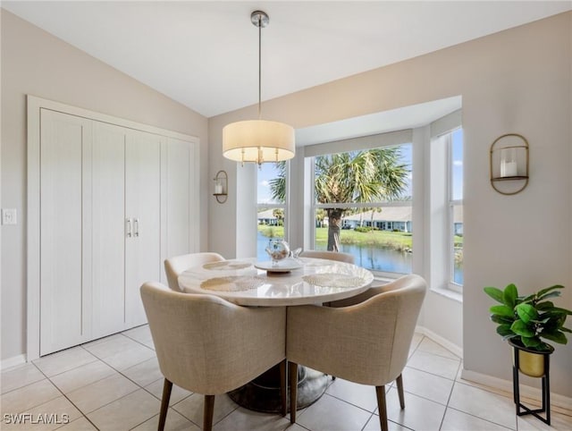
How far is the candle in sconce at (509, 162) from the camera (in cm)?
185.2
